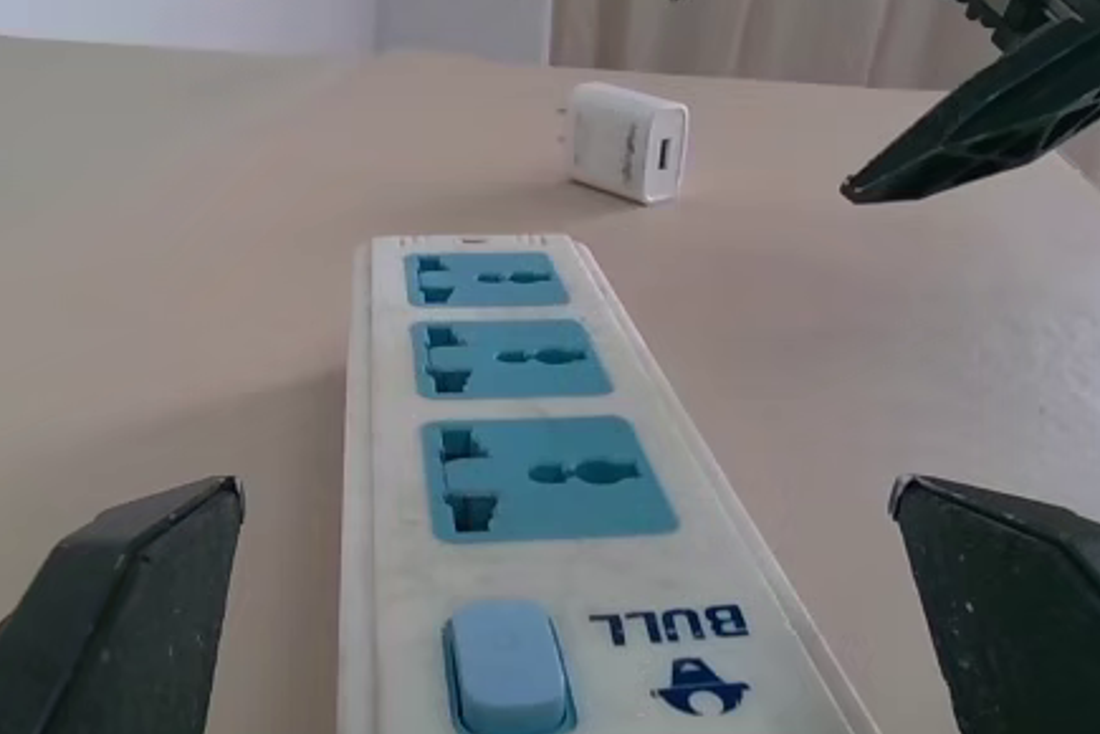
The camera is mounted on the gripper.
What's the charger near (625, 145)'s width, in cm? That'd be about 4.6 centimetres.
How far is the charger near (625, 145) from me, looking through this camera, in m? Approximately 0.387 metres.
